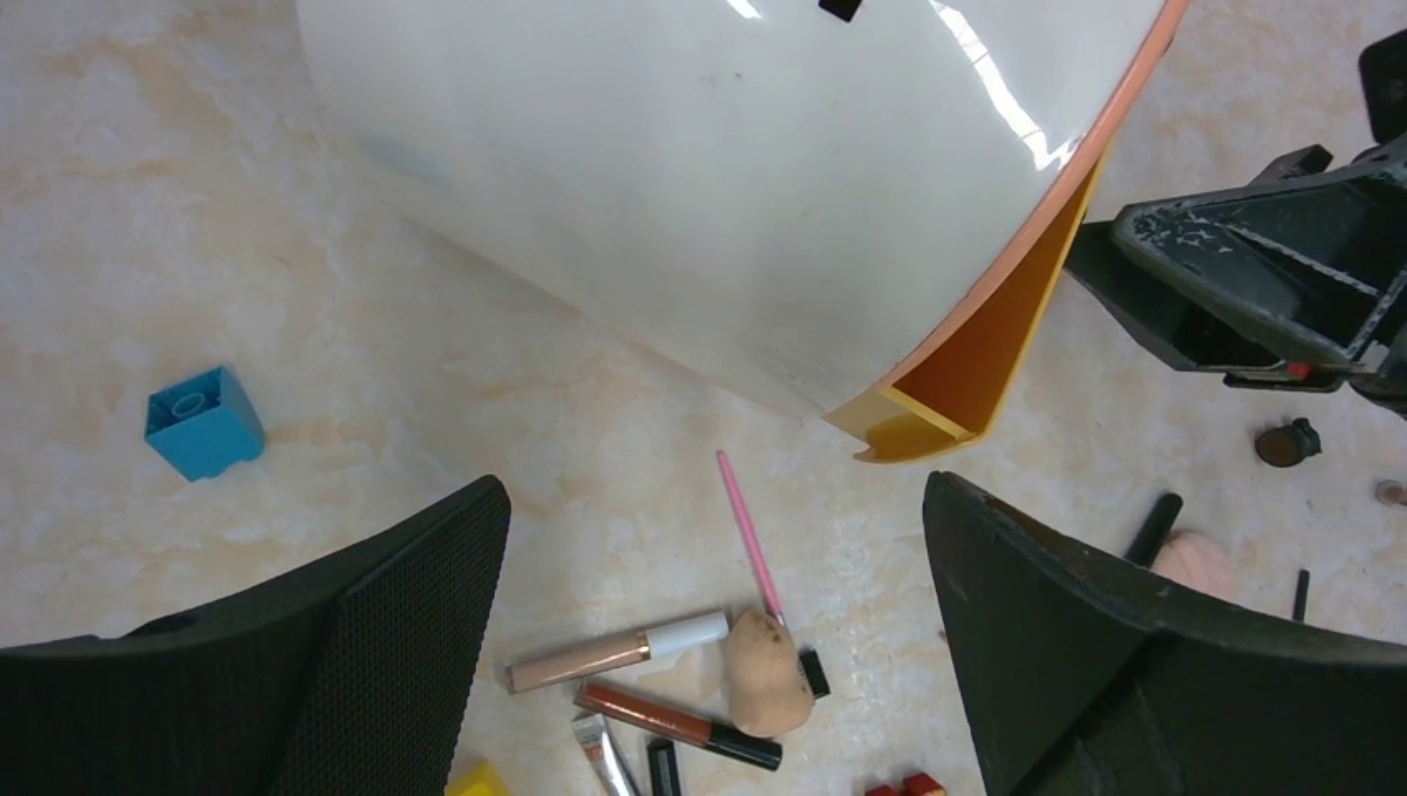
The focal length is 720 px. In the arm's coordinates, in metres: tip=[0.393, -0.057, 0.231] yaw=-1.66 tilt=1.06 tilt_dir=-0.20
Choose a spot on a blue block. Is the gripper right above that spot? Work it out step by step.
Blue block: pixel (203, 422)
Where the gripper would land: (626, 510)
Offset right in the image ≈ -0.177 m
Offset up in the image ≈ 0.032 m
Image right, in the arm's axes = (cos(yaw), sin(yaw)) = (cos(-1.66), sin(-1.66)) = (-0.089, -0.996)
Image up, in the arm's axes = (-sin(yaw), cos(yaw)) = (0.996, -0.089)
Move = offset right × image right + offset up × image up = -0.177 × (-0.089, -0.996) + 0.032 × (0.996, -0.089) = (0.048, 0.173) m
Goal = tip + move = (0.393, -0.057) + (0.048, 0.173) = (0.441, 0.116) m
Distance to move = √(0.048² + 0.173²) = 0.180 m
Lined up (within 0.02 m)? 0.180 ≥ 0.02, so no
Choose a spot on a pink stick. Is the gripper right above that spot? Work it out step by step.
Pink stick: pixel (725, 468)
Where the gripper would land: (626, 510)
Offset right in the image ≈ 0.049 m
Offset up in the image ≈ 0.021 m
Image right, in the arm's axes = (cos(yaw), sin(yaw)) = (cos(-1.66), sin(-1.66)) = (-0.089, -0.996)
Image up, in the arm's axes = (-sin(yaw), cos(yaw)) = (0.996, -0.089)
Move = offset right × image right + offset up × image up = 0.049 × (-0.089, -0.996) + 0.021 × (0.996, -0.089) = (0.017, -0.051) m
Goal = tip + move = (0.393, -0.057) + (0.017, -0.051) = (0.410, -0.108) m
Distance to move = √(0.017² + (-0.051)²) = 0.054 m
Lined up (within 0.02 m)? 0.054 ≥ 0.02, so no
